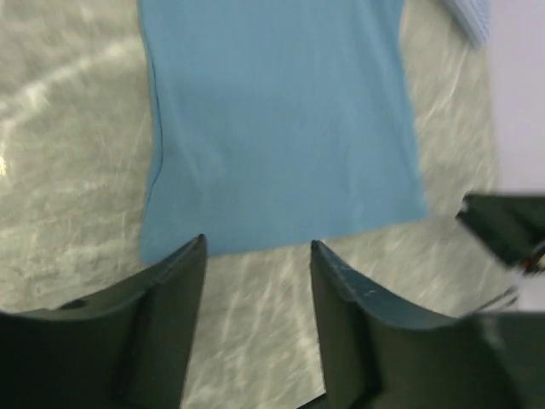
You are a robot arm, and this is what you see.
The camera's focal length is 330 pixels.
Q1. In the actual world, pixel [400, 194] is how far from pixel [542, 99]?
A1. 39.3 cm.

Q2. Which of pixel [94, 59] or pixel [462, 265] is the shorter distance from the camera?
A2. Pixel [94, 59].

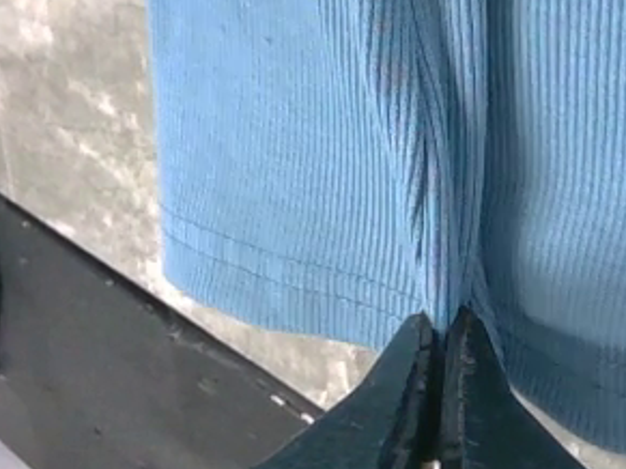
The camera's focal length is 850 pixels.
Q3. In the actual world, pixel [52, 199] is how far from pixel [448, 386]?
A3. 19.5 cm.

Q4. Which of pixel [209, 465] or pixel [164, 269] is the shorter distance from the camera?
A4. Pixel [164, 269].

